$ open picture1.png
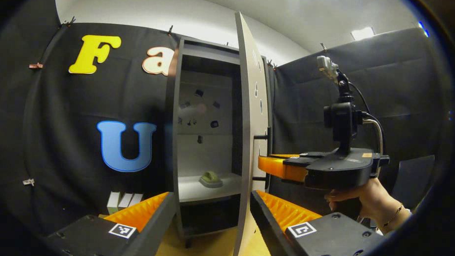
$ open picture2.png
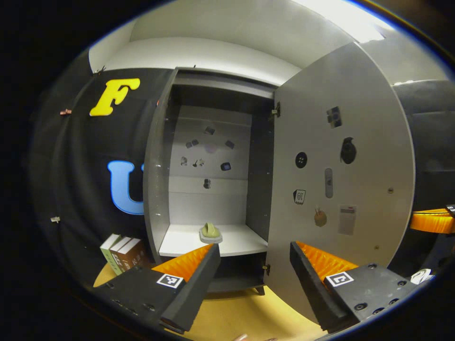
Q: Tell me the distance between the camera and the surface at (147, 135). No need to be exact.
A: 746 millimeters
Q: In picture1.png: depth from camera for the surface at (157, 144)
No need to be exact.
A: 832 millimeters
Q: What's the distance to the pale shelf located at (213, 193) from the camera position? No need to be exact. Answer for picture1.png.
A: 541 millimeters
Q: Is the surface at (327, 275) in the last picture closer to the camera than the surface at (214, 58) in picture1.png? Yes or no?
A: yes
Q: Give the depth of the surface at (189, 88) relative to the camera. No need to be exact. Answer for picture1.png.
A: 805 millimeters
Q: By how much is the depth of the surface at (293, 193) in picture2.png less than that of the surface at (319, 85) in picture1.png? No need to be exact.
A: 878 millimeters
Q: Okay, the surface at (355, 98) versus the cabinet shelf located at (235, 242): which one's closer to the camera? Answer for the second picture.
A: the surface at (355, 98)
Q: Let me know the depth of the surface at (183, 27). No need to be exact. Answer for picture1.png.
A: 1097 millimeters
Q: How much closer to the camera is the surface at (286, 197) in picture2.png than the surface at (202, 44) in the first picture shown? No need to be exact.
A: 183 millimeters
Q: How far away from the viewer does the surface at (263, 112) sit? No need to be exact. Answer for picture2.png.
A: 578 millimeters
